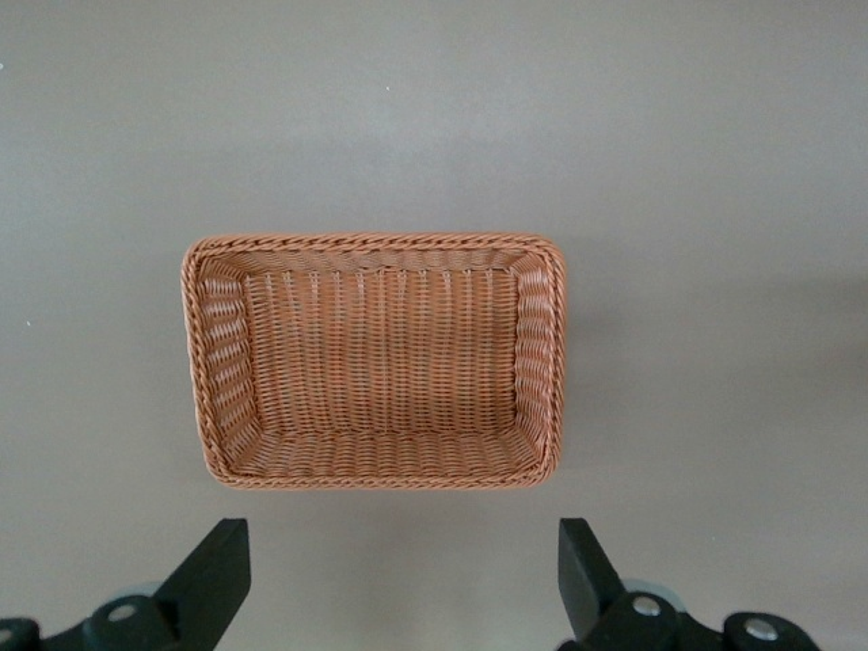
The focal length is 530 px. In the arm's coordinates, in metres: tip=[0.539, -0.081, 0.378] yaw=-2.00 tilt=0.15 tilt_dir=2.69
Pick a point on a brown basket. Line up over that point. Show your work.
Brown basket: at (362, 360)
Spot straight below the gripper: (428, 305)
Error right in the image ≈ -0.070 m
Error up in the image ≈ -0.055 m
Image right, in the arm's axes = (cos(yaw), sin(yaw)) = (cos(-2.00), sin(-2.00)) = (-0.416, -0.909)
Image up, in the arm's axes = (-sin(yaw), cos(yaw)) = (0.909, -0.416)
Move = error right · image right + error up · image up = -0.070 · (-0.416, -0.909) + (-0.055) · (0.909, -0.416) = (-0.021, 0.087) m
New position = tip + move = (0.539, -0.081) + (-0.021, 0.087) = (0.518, 0.006) m
Length of the move = √((-0.021)² + 0.087²) = 0.089 m
Lined up before moving (within 0.02 m)? 0.089 ≥ 0.02, so no
